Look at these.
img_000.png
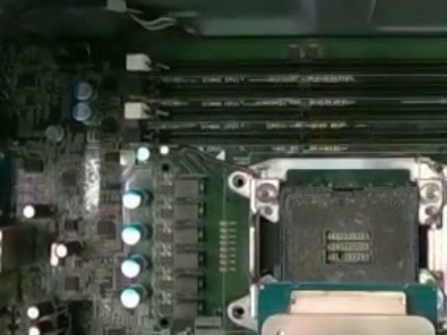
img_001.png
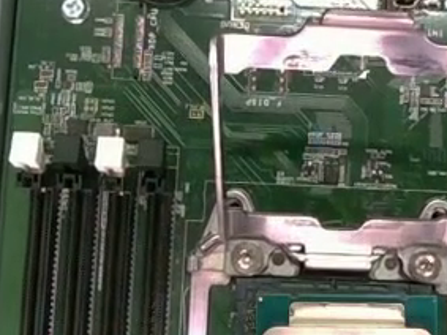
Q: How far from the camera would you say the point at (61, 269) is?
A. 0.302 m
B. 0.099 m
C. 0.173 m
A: C
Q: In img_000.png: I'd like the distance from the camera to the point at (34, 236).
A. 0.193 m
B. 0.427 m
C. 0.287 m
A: C
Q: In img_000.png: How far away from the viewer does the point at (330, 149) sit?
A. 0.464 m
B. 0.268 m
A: B
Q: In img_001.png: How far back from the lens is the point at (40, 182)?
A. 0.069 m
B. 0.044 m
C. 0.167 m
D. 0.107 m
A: C
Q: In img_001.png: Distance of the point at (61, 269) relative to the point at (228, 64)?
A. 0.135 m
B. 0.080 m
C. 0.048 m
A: B
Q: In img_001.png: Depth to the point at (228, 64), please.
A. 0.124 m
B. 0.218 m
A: A
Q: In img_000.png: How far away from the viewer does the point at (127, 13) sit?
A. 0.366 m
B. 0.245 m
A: B
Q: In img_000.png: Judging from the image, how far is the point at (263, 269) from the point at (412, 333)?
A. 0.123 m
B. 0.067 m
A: A
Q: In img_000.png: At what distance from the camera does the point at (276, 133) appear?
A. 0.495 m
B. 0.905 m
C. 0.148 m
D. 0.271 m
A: D
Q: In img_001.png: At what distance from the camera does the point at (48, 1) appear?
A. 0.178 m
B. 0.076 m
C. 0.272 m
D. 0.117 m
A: A
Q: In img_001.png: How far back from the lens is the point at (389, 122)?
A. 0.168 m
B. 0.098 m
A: A
